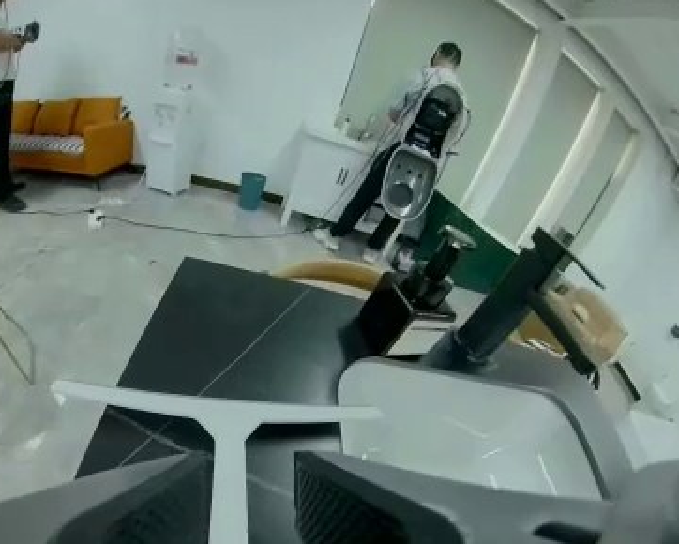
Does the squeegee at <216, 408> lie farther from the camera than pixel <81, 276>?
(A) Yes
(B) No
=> B
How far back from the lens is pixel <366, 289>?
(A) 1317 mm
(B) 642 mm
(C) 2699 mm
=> B
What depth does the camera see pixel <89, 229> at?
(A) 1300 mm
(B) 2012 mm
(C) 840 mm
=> A
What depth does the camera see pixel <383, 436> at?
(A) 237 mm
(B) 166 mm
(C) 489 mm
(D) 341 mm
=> A
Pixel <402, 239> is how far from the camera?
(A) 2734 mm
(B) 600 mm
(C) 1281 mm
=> A
